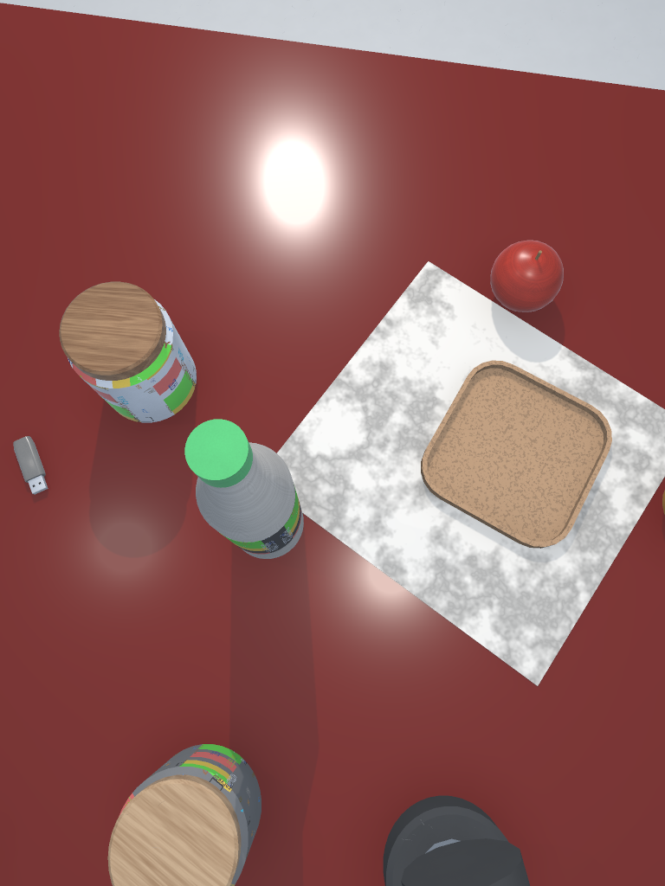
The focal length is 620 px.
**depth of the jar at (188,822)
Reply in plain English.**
36.7 cm.

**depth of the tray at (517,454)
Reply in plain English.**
52.6 cm.

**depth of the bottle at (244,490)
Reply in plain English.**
32.3 cm.

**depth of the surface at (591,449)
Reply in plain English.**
52.7 cm.

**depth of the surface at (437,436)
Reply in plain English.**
52.3 cm.

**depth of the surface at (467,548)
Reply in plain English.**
50.7 cm.

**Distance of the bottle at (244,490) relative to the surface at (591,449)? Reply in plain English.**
~33.7 cm

